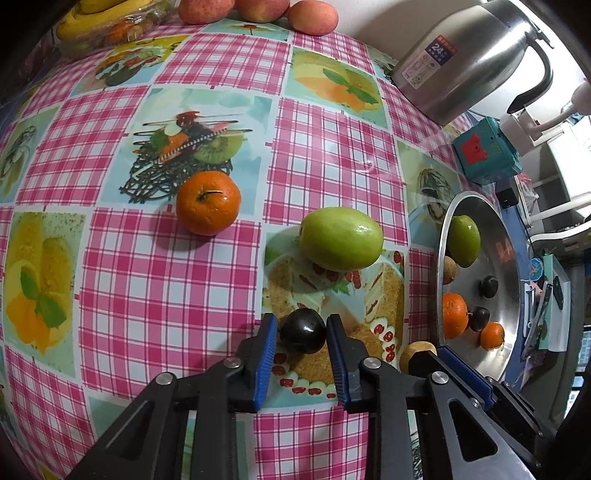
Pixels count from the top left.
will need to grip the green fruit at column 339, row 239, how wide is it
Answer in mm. 50 mm
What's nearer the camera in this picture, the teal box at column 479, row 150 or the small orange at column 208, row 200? The small orange is closest.
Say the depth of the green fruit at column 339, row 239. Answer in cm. 11.9 cm from the camera.
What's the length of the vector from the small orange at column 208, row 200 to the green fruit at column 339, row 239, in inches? roughly 2.8 in
